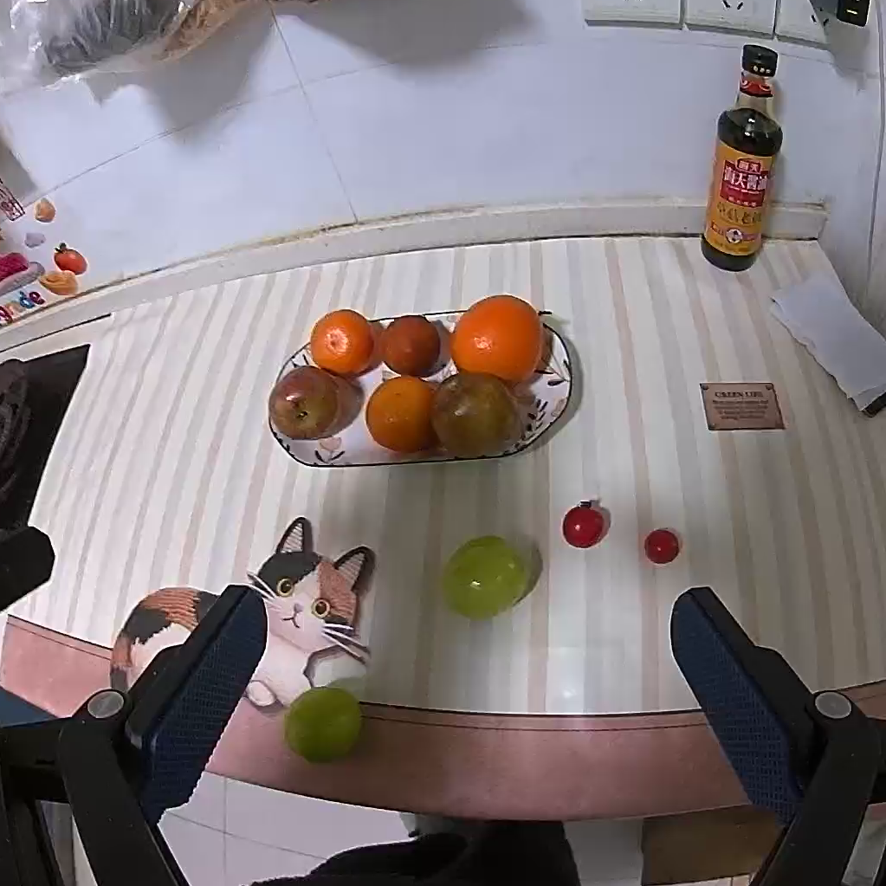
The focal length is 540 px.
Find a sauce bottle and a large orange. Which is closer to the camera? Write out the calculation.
Sauce bottle: pixel (746, 134), depth: about 36.6 cm
Large orange: pixel (496, 338), depth: about 41.3 cm
Compare the depths: 36.6 < 41.3
Closer: sauce bottle
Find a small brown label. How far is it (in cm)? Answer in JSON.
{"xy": [732, 404], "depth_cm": 43.1}
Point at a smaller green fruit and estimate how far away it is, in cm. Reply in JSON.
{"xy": [323, 717], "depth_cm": 32.5}
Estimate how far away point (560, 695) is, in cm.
34.7
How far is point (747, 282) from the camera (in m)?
0.492
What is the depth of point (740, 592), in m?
0.356
